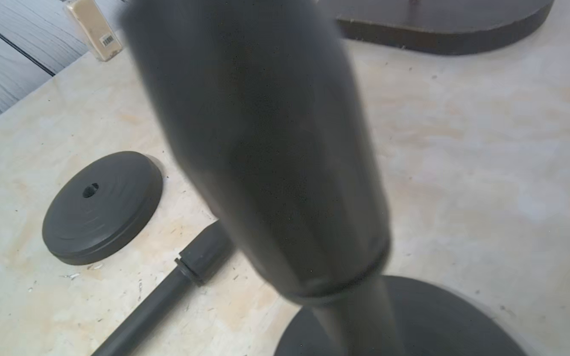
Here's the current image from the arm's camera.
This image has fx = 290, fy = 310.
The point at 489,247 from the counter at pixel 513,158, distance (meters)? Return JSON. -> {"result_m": 0.064}
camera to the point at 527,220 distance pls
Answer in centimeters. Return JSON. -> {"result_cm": 16.8}
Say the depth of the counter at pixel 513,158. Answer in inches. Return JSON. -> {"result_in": 7.7}
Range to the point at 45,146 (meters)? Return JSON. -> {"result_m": 0.352}
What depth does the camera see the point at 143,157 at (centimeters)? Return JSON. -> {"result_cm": 26.2}
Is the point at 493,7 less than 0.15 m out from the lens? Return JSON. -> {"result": false}
